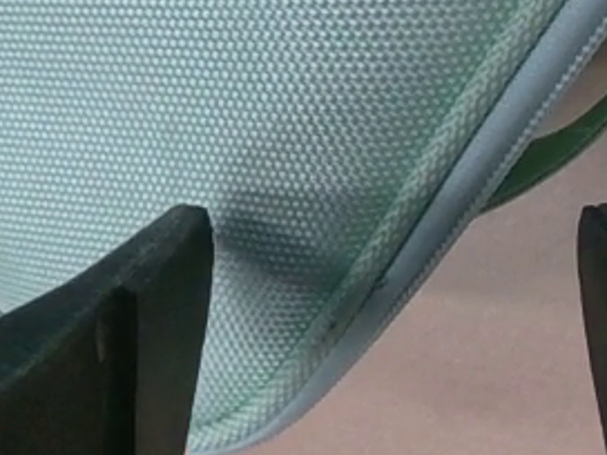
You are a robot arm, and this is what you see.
Let me know the depth of pixel (39, 246). -> Approximately 17.6 cm.
What's the z-distance of pixel (418, 373) from the camera? -> Close to 27.2 cm.
Pixel (271, 54) closer than 7 cm to the lens? (Y/N) -> N.
How far is pixel (485, 364) from where the picture was taken? -> Roughly 26.1 cm.
Estimate how far from the lens pixel (54, 108) is. -> Estimated at 16.0 cm.
